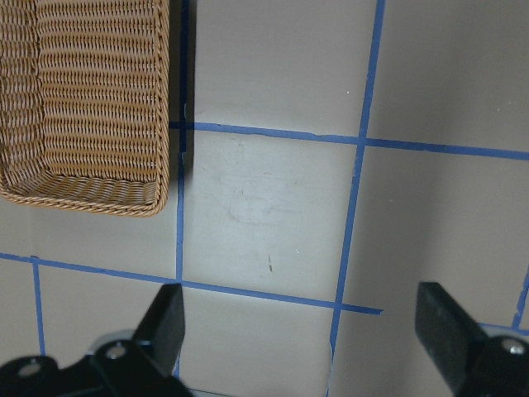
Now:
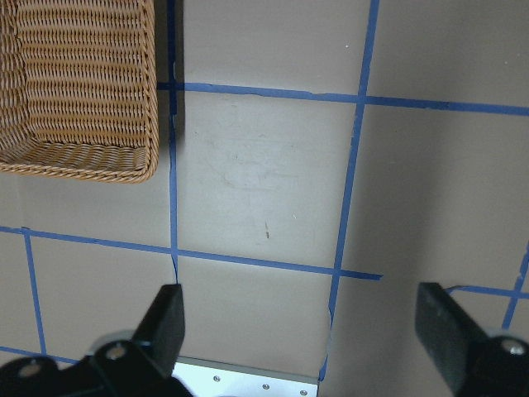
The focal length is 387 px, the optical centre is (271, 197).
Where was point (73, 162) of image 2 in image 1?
[86, 195]
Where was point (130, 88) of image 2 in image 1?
[142, 127]
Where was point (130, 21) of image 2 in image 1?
[145, 66]
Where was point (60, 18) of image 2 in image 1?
[79, 61]
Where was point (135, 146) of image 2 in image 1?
[145, 181]
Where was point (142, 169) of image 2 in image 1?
[152, 204]
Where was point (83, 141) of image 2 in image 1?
[96, 175]
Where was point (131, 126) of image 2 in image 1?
[142, 162]
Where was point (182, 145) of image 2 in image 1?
[190, 181]
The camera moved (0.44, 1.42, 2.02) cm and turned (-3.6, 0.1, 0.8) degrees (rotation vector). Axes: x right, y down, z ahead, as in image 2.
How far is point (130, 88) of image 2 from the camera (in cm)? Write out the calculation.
Match in image 1: (142, 127)
Lens distortion: small
With the camera's turn undone = (142, 127) rotated by (3.6, -0.1, -0.8) degrees = (138, 103)
Parallax in y = 103 - 88 = 15 px
Pixels from centre = 103 - 197 = -94 px
Depth = (focal length * move down - pixels from centre * move ahead) / parallax = (387 * 1.42 - (-94) * 2.02) / 15 = (549.54 - (-189.88)) / 15 = 739.42 / 15 = 49.3 cm
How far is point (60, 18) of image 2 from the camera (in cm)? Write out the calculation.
Match in image 1: (79, 61)
Lens distortion: small
With the camera's turn undone = (79, 61) rotated by (3.6, -0.1, -0.8) degrees = (71, 36)
Parallax in y = 36 - 18 = 18 px
Pixels from centre = 36 - 197 = -161 px
Depth = (focal length * move down - pixels from centre * move ahead) / parallax = (387 * 1.42 - (-161) * 2.02) / 18 = (549.54 - (-325.22)) / 18 = 874.76 / 18 = 48.6 cm
